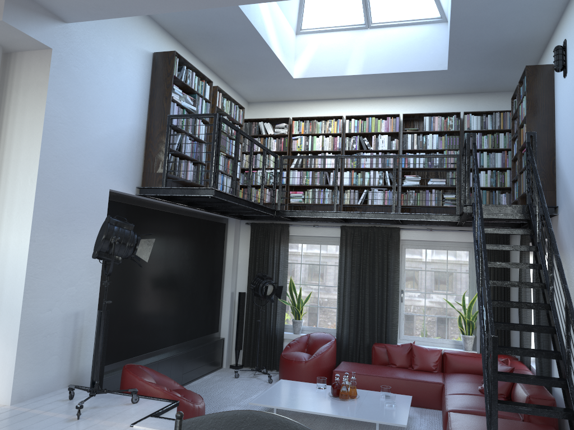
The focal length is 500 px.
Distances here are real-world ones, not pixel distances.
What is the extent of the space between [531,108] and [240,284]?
5.19m

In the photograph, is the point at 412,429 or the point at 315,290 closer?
the point at 412,429

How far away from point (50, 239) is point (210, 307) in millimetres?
3754

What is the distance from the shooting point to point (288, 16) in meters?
7.14

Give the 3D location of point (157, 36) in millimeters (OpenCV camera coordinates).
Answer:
(-1558, -1911, 5963)

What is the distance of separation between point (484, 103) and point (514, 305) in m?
4.24

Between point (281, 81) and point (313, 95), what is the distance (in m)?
0.78

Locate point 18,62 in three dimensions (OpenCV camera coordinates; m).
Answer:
(-2.40, -1.19, 4.44)

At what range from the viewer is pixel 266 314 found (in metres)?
8.15

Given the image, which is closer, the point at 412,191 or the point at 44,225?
the point at 44,225

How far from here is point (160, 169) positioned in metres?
5.63

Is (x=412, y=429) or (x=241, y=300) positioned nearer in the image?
(x=412, y=429)

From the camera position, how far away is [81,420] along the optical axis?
372 cm

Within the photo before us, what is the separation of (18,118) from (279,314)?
5.04 metres

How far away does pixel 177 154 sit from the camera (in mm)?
6055

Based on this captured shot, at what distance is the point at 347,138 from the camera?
7975 millimetres

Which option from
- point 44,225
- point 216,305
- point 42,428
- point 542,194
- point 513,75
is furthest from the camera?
point 216,305

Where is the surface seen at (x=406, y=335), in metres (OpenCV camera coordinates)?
(1.85, 2.17, 7.70)

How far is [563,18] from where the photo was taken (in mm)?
5235

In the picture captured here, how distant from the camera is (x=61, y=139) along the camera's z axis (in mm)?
4481

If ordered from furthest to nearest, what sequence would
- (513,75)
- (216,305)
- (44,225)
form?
(216,305), (513,75), (44,225)

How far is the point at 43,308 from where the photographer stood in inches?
169

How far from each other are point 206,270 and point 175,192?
7.92 ft
